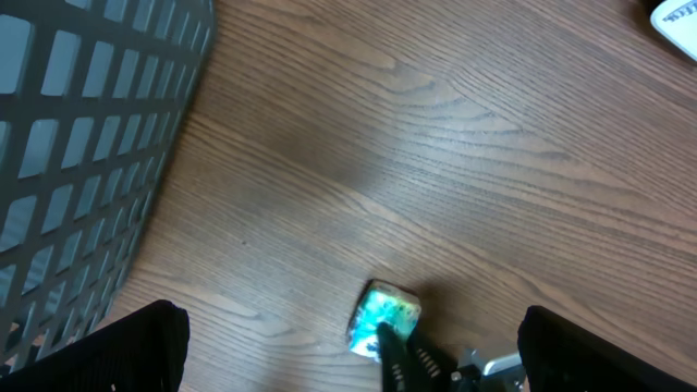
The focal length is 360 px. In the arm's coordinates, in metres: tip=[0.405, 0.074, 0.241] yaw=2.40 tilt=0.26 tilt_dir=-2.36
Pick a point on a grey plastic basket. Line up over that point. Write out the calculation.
Grey plastic basket: pixel (102, 58)
Going straight down, the gripper lands at: (347, 181)
Error right in the picture: about -0.111 m
Error up in the picture: about 0.081 m
Picture right, in the arm's axes = (cos(yaw), sin(yaw)) = (cos(2.40), sin(2.40)) = (-0.737, 0.675)
Picture up, in the arm's axes = (-sin(yaw), cos(yaw)) = (-0.675, -0.737)
Move = error right * picture right + error up * picture up = -0.111 * (-0.737, 0.675) + 0.081 * (-0.675, -0.737) = (0.027, -0.135) m
New position = tip + move = (0.405, 0.074) + (0.027, -0.135) = (0.432, -0.061) m
Length of the move = sqrt(0.027^2 + (-0.135)^2) = 0.138 m
Lined up before moving (within 0.02 m)? 0.138 >= 0.02, so no
